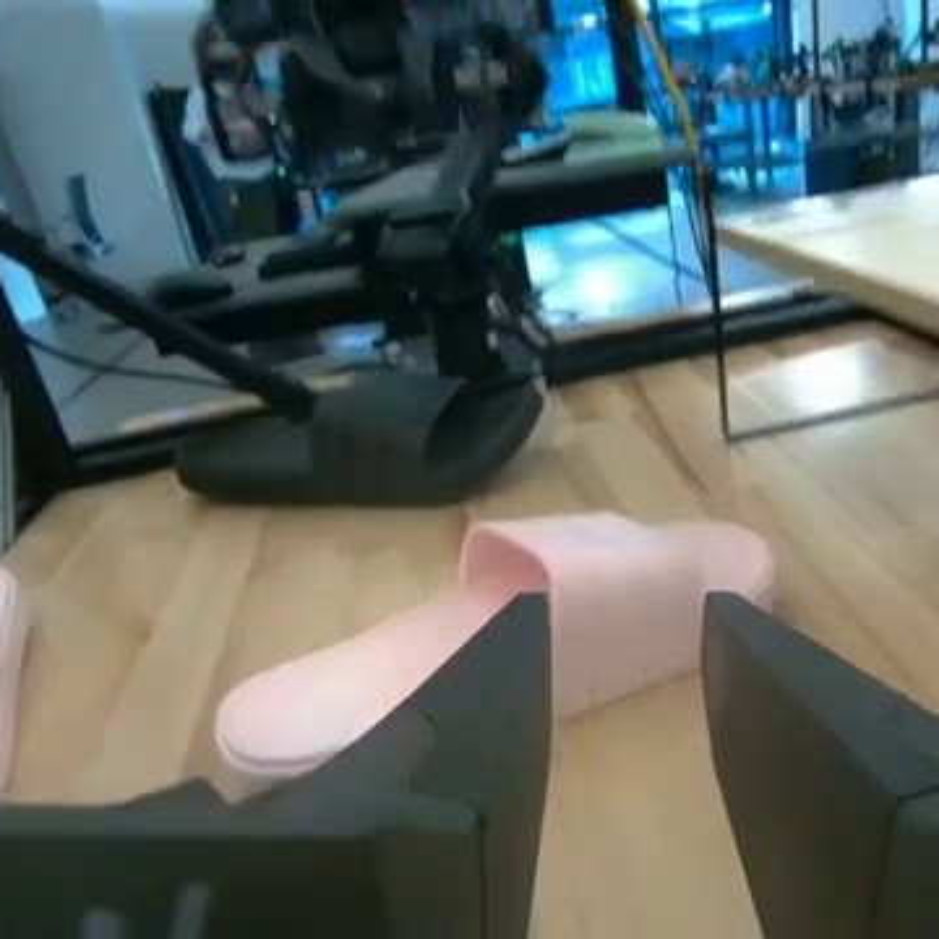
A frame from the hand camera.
Give the distance from the end effector fingertips to the pink slide at 616,588.
Answer:
About 238 millimetres from the pink slide at 616,588.
